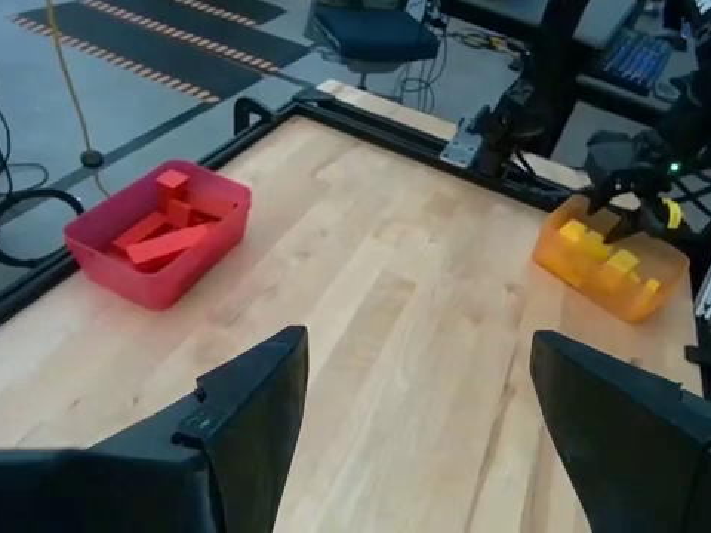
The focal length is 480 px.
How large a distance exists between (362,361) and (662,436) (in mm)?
471

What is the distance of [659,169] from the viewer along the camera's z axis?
555 millimetres

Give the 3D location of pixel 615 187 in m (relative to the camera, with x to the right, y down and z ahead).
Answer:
(0.328, -0.100, 0.590)

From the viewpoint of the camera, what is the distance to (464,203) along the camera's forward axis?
777 mm

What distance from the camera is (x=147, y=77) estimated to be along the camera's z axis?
9.386 feet

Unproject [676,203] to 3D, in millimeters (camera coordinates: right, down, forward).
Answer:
(381, -75, 551)

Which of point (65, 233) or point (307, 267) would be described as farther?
point (307, 267)

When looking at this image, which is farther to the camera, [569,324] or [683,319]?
[683,319]

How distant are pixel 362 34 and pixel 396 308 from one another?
2014mm

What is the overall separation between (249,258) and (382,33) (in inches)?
80.51

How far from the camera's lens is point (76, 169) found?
2.121m

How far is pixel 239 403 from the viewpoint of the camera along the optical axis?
0.233ft

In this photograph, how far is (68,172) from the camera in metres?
2.104

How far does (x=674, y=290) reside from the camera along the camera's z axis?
2.281 ft

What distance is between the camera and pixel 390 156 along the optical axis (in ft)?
2.782

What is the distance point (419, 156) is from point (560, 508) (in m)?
0.588

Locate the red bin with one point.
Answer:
[162,234]
